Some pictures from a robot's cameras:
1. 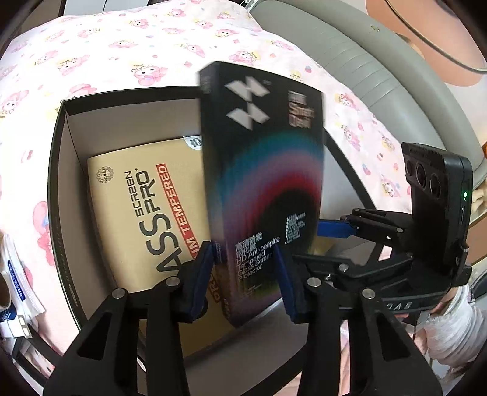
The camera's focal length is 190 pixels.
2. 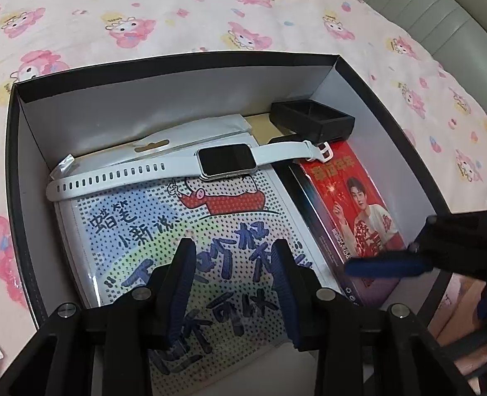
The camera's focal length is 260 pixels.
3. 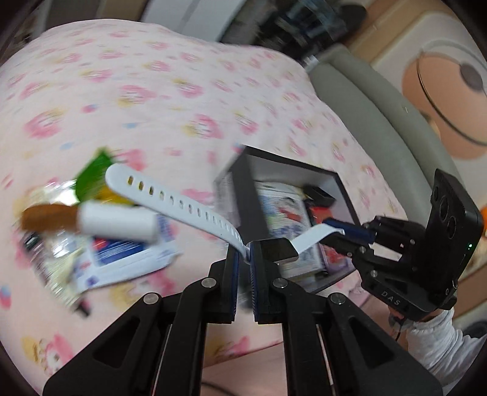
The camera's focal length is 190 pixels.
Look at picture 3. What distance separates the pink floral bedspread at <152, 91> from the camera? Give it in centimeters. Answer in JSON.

{"answer_cm": 36.3}

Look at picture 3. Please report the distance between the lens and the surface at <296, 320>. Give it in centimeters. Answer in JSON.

{"answer_cm": 5.7}

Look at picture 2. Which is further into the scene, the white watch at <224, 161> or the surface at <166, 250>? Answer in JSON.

{"answer": "white watch at <224, 161>"}

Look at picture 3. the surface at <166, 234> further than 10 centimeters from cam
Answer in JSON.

{"answer": true}

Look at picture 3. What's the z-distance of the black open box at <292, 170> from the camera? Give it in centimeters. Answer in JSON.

{"answer_cm": 37.5}

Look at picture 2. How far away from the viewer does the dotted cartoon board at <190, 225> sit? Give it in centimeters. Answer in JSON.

{"answer_cm": 16.7}

